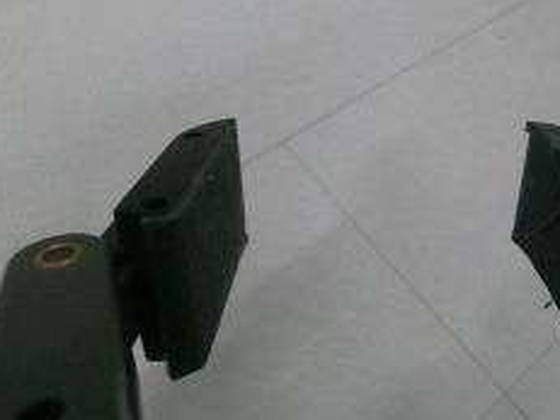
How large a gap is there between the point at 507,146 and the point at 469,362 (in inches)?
2.83

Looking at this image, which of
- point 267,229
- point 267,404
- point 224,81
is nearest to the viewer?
point 267,404

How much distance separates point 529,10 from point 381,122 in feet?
0.27

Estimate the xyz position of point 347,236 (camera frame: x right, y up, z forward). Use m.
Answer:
(0.019, -0.007, 0.146)

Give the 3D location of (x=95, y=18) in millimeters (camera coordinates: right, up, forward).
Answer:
(-59, 62, 179)

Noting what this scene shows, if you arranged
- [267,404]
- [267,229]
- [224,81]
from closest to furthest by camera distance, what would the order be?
1. [267,404]
2. [267,229]
3. [224,81]

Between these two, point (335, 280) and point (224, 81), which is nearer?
point (335, 280)

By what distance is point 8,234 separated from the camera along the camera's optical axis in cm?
14.4

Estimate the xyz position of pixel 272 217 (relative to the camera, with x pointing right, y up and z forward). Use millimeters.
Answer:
(-2, -2, 148)

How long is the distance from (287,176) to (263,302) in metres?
0.04

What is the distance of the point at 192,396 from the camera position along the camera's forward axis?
0.13 metres

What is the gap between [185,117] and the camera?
16.3 centimetres

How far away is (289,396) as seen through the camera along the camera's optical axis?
12.6 cm

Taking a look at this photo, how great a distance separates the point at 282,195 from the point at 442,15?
9.6cm

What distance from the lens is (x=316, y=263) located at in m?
0.14

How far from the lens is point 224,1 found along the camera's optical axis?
18.6cm

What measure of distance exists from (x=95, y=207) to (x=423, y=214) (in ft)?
0.30

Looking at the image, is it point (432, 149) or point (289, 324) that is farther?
point (432, 149)

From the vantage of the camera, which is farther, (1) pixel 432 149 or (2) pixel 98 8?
(2) pixel 98 8

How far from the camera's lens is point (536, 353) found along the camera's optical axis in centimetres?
13.2

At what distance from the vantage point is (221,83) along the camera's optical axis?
16.9 centimetres

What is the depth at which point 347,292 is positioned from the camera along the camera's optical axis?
13.9cm

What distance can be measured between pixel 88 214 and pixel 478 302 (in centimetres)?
10.7
